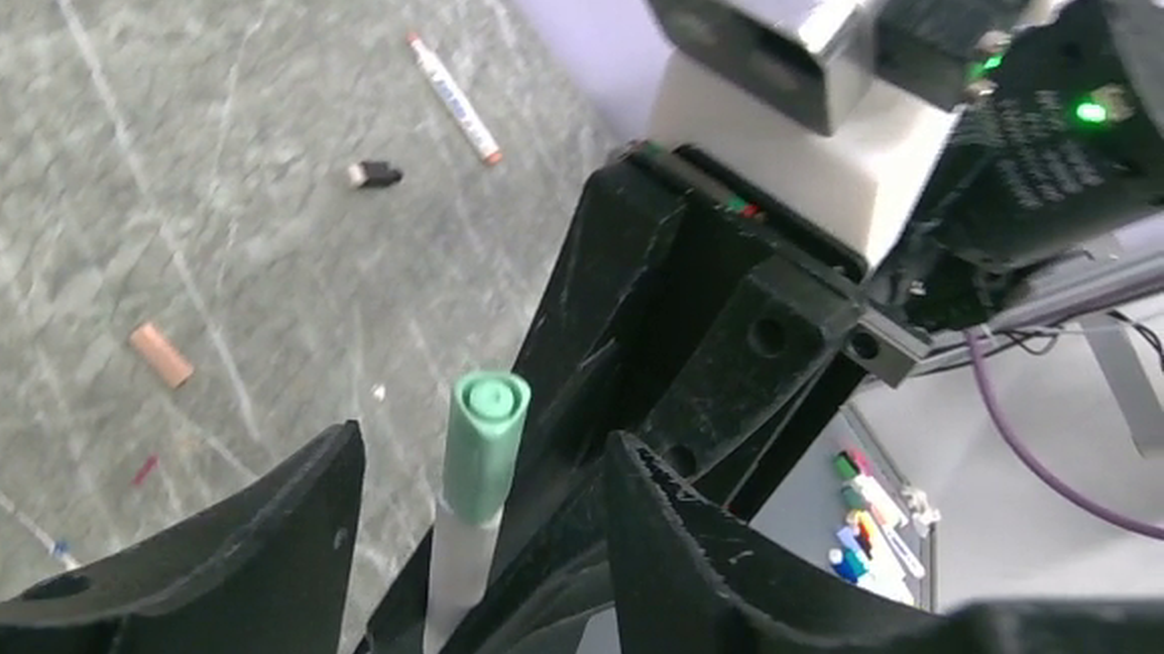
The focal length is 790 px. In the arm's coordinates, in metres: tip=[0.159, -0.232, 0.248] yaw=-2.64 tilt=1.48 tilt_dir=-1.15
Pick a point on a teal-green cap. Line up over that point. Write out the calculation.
Teal-green cap: pixel (489, 402)
Spot straight below the gripper: (78, 641)
Gap right in the image ≈ -0.019 m (as if seen from straight overhead; perspective puts the point's pixel right of the landing spot)
Gap up in the image ≈ -0.007 m (as if seen from straight overhead; perspective puts the point's pixel above the landing spot)
Image right, in the arm's axes = (cos(yaw), sin(yaw)) = (cos(-2.64), sin(-2.64)) = (-0.877, -0.481)
Image up, in the arm's axes = (-sin(yaw), cos(yaw)) = (0.481, -0.877)
Move = gap right · image right + gap up · image up = -0.019 · (-0.877, -0.481) + (-0.007) · (0.481, -0.877) = (0.013, 0.015) m
New position = tip + move = (0.159, -0.232) + (0.013, 0.015) = (0.172, -0.217) m
Length of the move = √(0.013² + 0.015²) = 0.01985 m
Lined up before the move (within 0.02 m)? 0.01985 < 0.02, so yes
